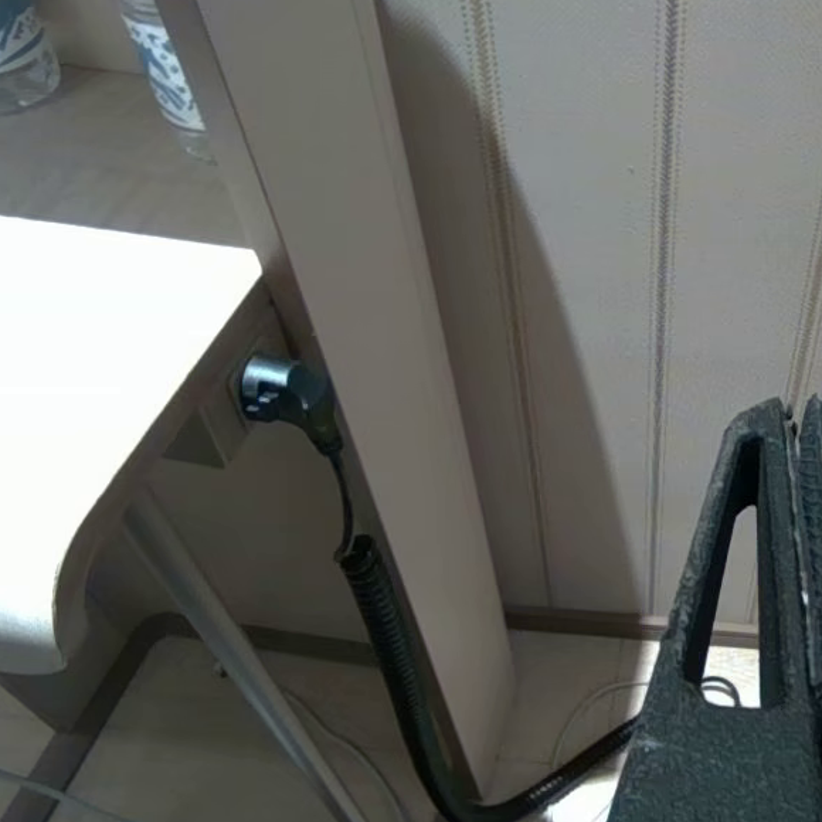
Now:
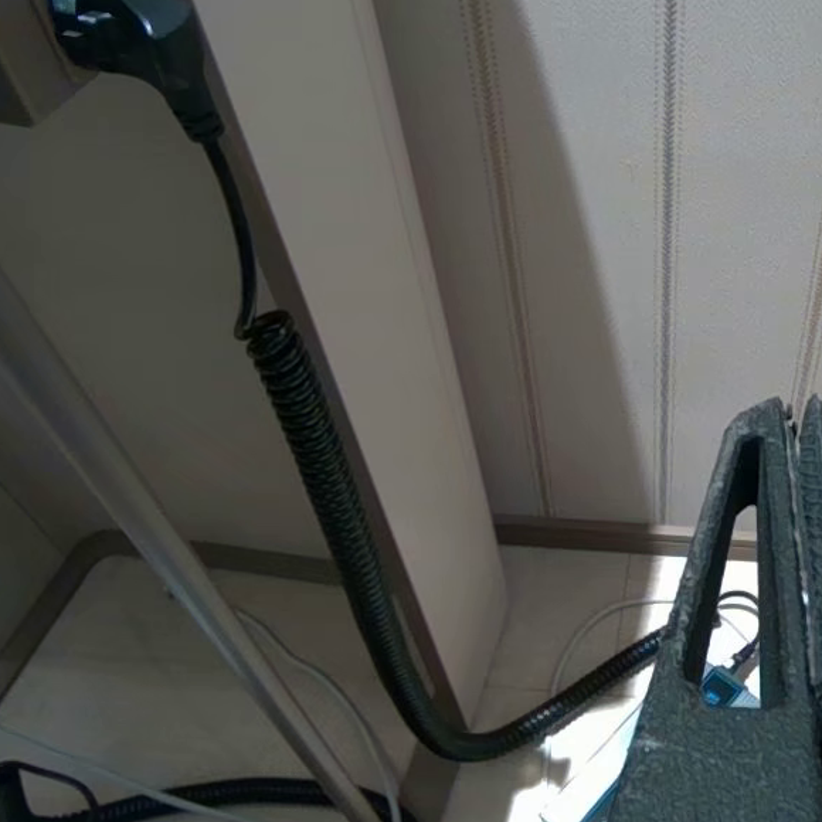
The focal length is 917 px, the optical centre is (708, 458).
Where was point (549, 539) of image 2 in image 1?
[551, 625]
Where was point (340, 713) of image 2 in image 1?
[372, 783]
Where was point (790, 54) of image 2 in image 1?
[760, 292]
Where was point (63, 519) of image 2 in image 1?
[126, 607]
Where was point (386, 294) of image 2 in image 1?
[433, 479]
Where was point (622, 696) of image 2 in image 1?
[616, 769]
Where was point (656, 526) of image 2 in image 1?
[646, 617]
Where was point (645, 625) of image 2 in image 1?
[635, 705]
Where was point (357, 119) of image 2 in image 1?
[417, 359]
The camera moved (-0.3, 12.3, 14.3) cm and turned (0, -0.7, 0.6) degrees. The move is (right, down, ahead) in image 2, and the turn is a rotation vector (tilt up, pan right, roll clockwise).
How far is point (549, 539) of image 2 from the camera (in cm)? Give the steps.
In image 1: (551, 625)
Lens distortion: small
Corrected for the turn = (551, 625) rotated by (0, 0.7, -0.6) degrees = (564, 626)
Disparity in y = 626 − 539 = 87 px
Pixels from centre = 626 − 458 = 168 px
Depth = (focal length × move down − pixels from centre × move ahead) ÷ disparity = (917 × 12.3 − 168 × 14.3) ÷ 87 = (11279.1 − 2402.4) ÷ 87 = 8876.7 ÷ 87 = 102.0 cm
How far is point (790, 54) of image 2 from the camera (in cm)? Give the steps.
In image 1: (760, 292)
Lens distortion: small
Corrected for the turn = (760, 292) rotated by (0, 0.7, -0.6) degrees = (770, 291)
Disparity in y = 291 − 54 = 237 px
Pixels from centre = 291 − 458 = -167 px
Depth = (focal length × move down − pixels from centre × move ahead) ÷ disparity = (917 × 12.3 − (-167) × 14.3) ÷ 237 = (11279.1 − (-2388.1)) ÷ 237 = 13667.2 ÷ 237 = 57.7 cm
